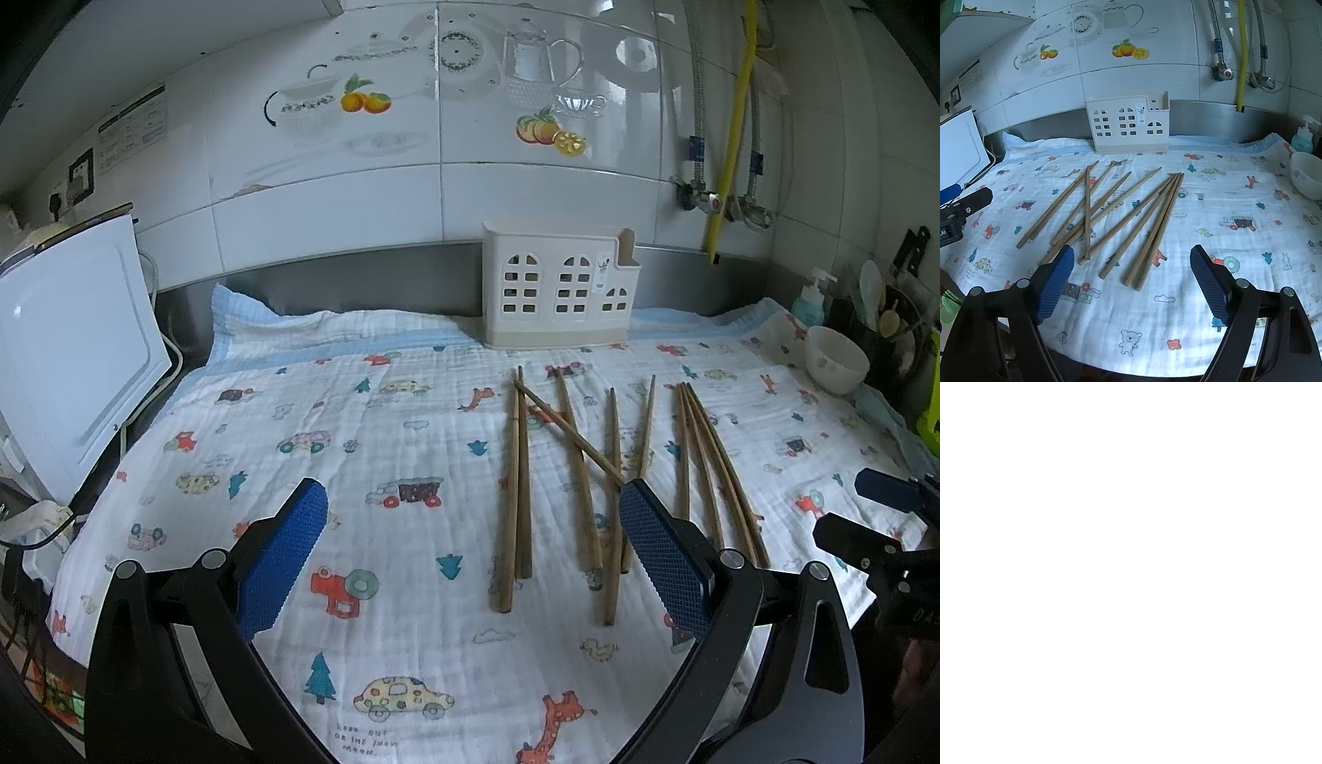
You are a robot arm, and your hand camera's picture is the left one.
Check whether the distance from the camera to the cream plastic house-shaped utensil holder located at (559, 292) exceeds 200mm. Answer yes or no.
yes
Check whether the distance from the camera to the surface at (398, 167) exceeds 700mm. Answer yes or no.
no
Check whether the distance from the camera to the surface at (293, 448) exceeds 190mm. Answer yes or no.
yes
